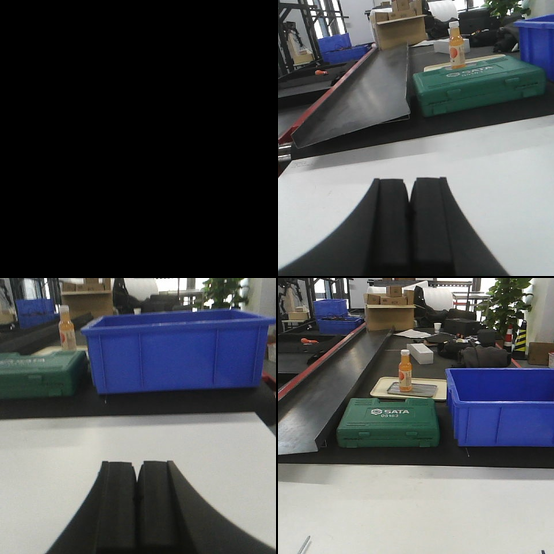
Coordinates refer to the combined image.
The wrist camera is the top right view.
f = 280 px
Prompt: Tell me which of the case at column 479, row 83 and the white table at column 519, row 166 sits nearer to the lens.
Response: the white table

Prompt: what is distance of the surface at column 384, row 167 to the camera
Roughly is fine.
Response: 65 centimetres

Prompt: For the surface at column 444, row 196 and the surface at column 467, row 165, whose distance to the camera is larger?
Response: the surface at column 467, row 165

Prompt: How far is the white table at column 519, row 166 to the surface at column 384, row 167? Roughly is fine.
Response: 29 centimetres

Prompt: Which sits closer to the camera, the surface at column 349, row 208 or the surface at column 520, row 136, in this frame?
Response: the surface at column 349, row 208

